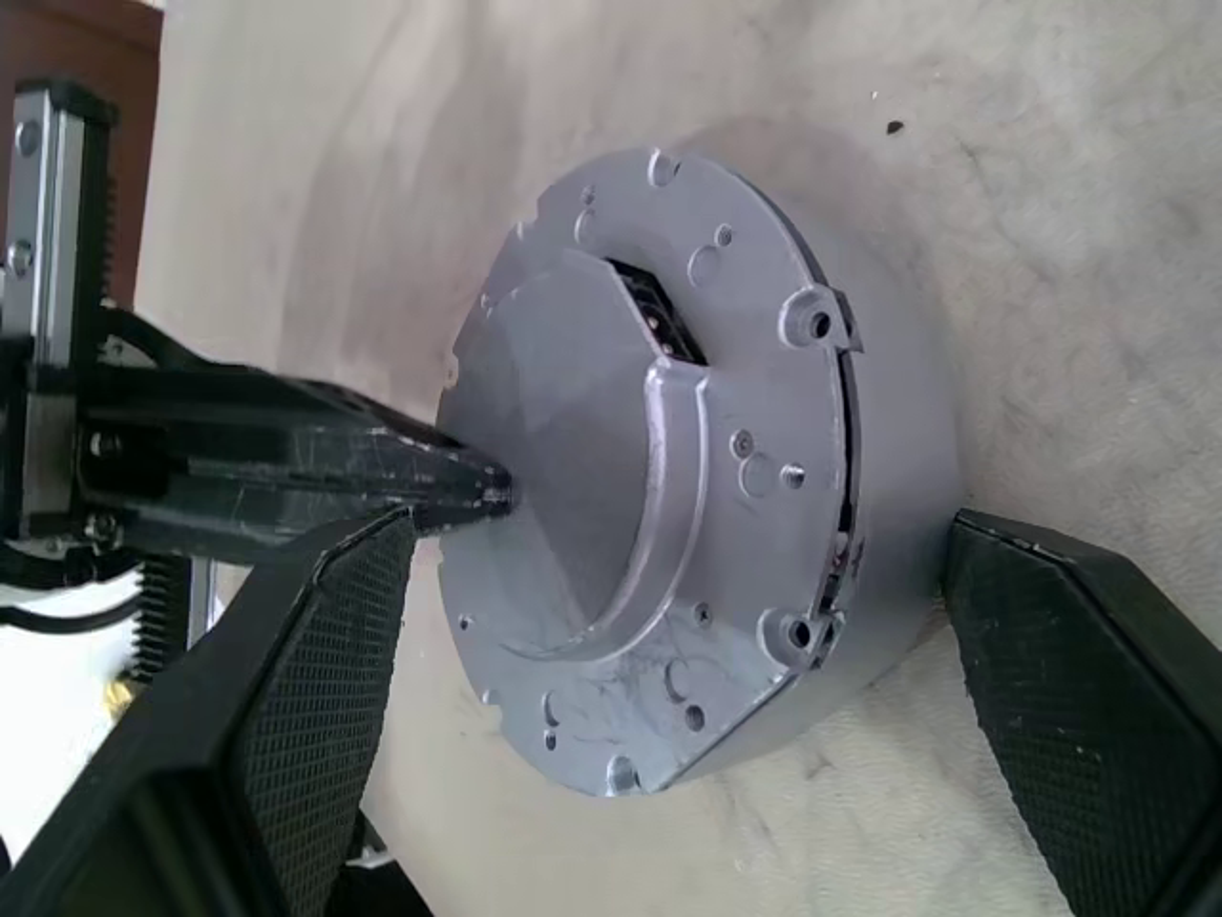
Wider than 9.7 centimeters? I mean the silver round casing at (711, 405). Answer yes or no.
no
